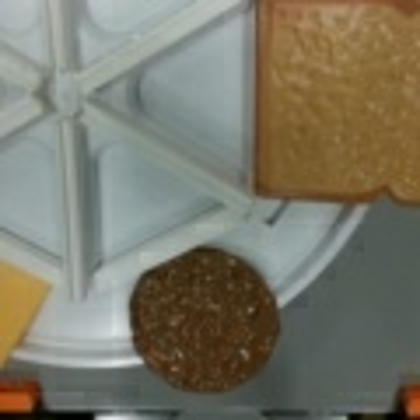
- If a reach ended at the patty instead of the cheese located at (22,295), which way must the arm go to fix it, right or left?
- Left
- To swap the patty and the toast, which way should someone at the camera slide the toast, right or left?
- Left
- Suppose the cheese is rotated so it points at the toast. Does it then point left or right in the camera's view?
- Right
